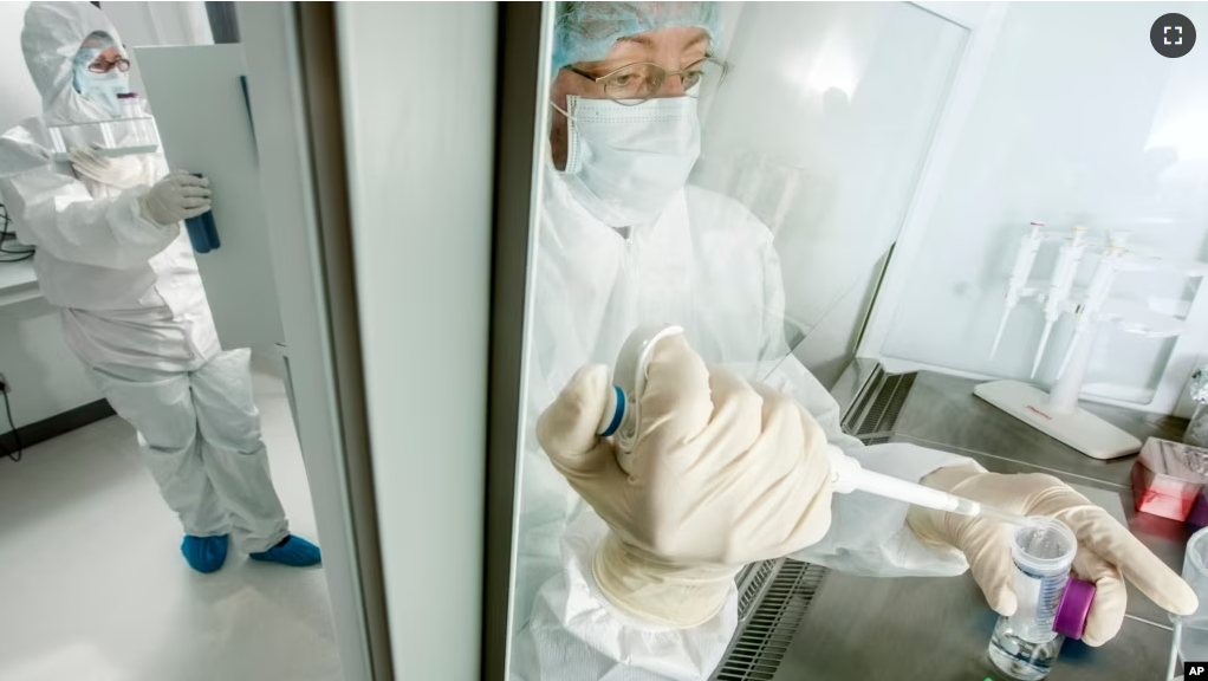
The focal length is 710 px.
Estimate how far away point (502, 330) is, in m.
0.370
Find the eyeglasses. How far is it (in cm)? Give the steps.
Pixel: (654, 79)
Opposite edges: (564, 67), (725, 73)
Span in pixels = √((725 - 564)² + (73 - 67)²) = 161 px
Physical span ≈ 11.6 cm
Distance = focal length × physical span / span in pixels = 710 × 11.6 / 161 = 51.2 cm
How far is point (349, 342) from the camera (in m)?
0.313
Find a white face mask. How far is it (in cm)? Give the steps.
Pixel: (629, 156)
Opposite edges: (570, 187), (699, 118)
Span in pixels = √((699 - 570)² + (187 - 118)²) = 146 px
Physical span ≈ 11.1 cm
Distance = focal length × physical span / span in pixels = 710 × 11.1 / 146 = 54.0 cm
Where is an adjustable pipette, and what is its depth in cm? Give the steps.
Pixel: (839, 462)
Opposite edges: (615, 383), (1021, 520)
Span in pixels = √((1021 - 615)² + (520 - 383)²) = 428 px
Physical span ≈ 26.1 cm
Distance = focal length × physical span / span in pixels = 710 × 26.1 / 428 = 43.3 cm
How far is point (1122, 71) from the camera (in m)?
0.772
